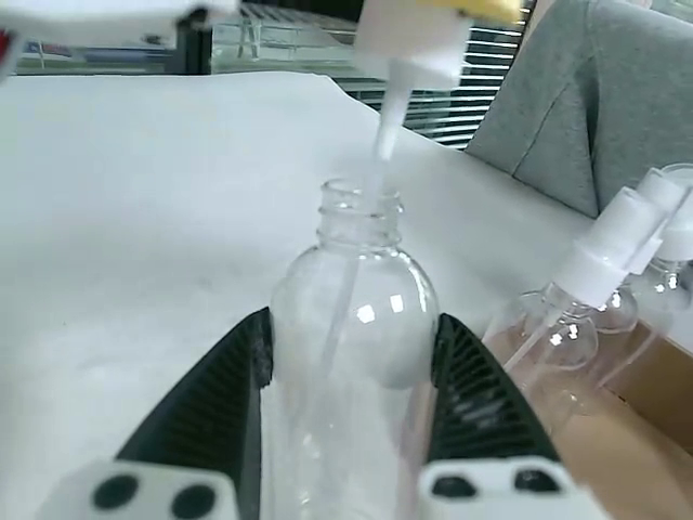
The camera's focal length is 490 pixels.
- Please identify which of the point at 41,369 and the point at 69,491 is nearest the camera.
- The point at 69,491
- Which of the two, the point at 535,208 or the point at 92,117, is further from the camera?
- The point at 535,208
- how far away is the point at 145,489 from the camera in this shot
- 2.8 inches
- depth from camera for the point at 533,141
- 17.8 inches
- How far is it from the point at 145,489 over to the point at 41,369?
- 8.0 inches
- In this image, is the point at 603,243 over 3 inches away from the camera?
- Yes
